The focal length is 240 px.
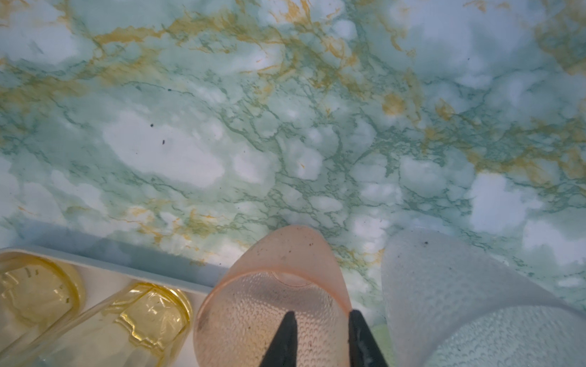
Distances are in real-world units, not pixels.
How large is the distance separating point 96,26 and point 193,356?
0.236 m

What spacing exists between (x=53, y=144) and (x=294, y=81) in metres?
0.176

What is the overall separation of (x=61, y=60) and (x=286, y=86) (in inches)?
5.88

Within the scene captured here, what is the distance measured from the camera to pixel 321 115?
6.34 inches

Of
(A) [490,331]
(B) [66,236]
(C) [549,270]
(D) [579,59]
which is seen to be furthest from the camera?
(B) [66,236]

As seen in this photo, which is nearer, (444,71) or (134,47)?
(444,71)

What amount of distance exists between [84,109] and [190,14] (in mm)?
96

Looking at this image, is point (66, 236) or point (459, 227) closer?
point (459, 227)

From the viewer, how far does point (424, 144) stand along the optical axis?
155 millimetres

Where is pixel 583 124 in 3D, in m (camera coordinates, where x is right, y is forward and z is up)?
(0.199, 0.138, 0.038)

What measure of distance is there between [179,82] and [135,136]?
4.8cm

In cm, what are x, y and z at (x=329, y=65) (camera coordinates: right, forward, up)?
(2.5, 15.5, 7.3)

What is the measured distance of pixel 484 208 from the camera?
15.6cm

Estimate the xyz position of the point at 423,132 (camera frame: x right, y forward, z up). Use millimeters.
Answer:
(91, 154, 33)

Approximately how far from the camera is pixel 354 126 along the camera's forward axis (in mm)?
159

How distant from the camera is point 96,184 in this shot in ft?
0.631

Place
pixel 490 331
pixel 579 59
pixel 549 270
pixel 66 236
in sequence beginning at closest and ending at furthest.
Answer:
1. pixel 490 331
2. pixel 579 59
3. pixel 549 270
4. pixel 66 236

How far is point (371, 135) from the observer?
15.9 cm

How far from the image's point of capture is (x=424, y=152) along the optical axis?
6.13 inches

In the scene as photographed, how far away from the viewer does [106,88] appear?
0.178m

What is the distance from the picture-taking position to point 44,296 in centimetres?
19.8

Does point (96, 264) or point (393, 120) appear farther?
point (96, 264)

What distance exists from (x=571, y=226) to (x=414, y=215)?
0.117 meters
